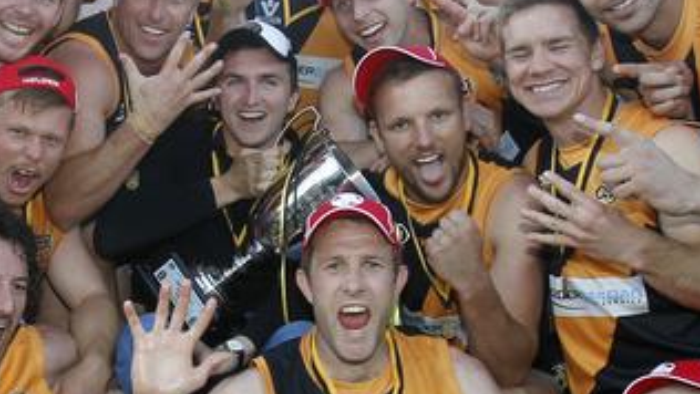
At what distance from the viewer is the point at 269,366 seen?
4632mm

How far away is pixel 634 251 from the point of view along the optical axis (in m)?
4.62

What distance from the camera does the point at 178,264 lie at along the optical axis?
227 inches

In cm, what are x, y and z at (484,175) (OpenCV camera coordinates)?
(61, -10, 545)

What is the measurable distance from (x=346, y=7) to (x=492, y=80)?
88 cm

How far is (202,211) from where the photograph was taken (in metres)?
5.61

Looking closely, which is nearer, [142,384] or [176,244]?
[142,384]

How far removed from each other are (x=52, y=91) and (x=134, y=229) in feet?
2.54

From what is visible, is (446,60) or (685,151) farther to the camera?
(446,60)

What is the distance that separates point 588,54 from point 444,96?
2.16 ft

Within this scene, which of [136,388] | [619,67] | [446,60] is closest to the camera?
[136,388]

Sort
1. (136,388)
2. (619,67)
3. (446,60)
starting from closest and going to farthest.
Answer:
1. (136,388)
2. (619,67)
3. (446,60)

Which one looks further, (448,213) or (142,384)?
(448,213)

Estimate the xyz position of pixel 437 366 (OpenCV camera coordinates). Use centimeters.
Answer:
(34, 67, 468)

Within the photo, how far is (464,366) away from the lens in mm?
4695

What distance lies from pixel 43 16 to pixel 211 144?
1098 millimetres

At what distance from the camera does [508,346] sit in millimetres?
5068

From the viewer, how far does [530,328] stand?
5183mm

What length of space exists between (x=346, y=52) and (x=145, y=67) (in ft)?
4.30

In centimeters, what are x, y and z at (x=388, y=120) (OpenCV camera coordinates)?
(17, -35, 541)

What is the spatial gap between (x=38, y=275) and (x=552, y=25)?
2.63 metres

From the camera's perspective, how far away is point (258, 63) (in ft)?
19.8

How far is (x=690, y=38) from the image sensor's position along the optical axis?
5210mm
